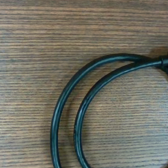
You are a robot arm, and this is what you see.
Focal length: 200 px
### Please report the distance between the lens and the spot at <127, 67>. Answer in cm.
14.2 centimeters

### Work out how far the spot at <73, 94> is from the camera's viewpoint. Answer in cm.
14.4 centimeters

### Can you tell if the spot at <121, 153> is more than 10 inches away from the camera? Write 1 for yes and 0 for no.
0

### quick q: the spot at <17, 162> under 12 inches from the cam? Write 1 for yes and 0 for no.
1

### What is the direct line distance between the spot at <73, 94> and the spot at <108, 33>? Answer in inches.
2.0 inches

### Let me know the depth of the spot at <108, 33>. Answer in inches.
5.8 inches

